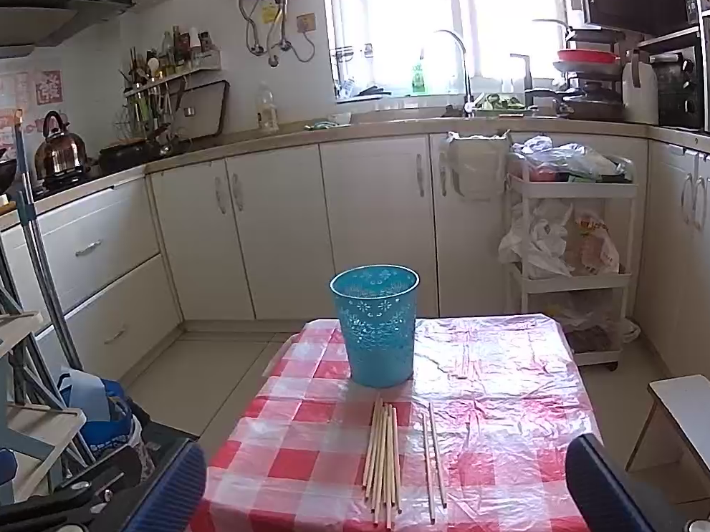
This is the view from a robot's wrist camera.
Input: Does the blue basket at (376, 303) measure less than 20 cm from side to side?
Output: Yep.
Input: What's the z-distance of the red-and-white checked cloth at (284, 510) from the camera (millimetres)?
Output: 461
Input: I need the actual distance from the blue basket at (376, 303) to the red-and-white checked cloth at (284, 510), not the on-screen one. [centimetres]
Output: 30.0
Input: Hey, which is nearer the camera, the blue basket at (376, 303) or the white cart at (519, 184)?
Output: blue basket
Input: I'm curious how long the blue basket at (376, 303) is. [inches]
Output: 7.8
